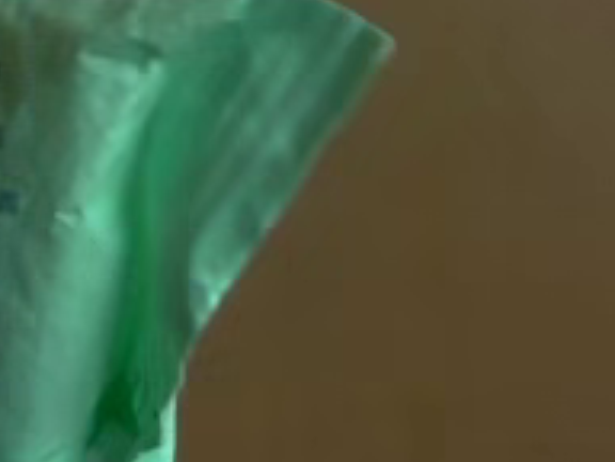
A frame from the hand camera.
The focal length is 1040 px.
[request] What is the Euclidean distance between pixel column 341, row 450 and pixel column 328, row 380?
(1) 2 cm
(2) 4 cm
(3) 7 cm
[reply] (2) 4 cm
[request] What is the Euclidean distance between pixel column 456, row 405 and pixel column 318, row 194?
(1) 5 cm
(2) 11 cm
[reply] (2) 11 cm
[request] What is the Euclidean distance between pixel column 78, row 242 and pixel column 613, row 126?
(1) 79 cm
(2) 25 cm
(3) 141 cm
(4) 44 cm
[reply] (2) 25 cm
[request] Estimate how far from the lens pixel column 341, row 450 is.
(1) 36 cm
(2) 71 cm
[reply] (1) 36 cm
[request] Along the optical axis, what's the offset from pixel column 78, row 242 to pixel column 318, row 194?
(1) 21 cm
(2) 43 cm
[reply] (1) 21 cm
[request] Camera distance of pixel column 456, row 405?
(1) 57 cm
(2) 36 cm
[reply] (2) 36 cm
[request] I want to know how far pixel column 613, row 126 is from the camera.
(1) 30 cm
(2) 51 cm
[reply] (1) 30 cm
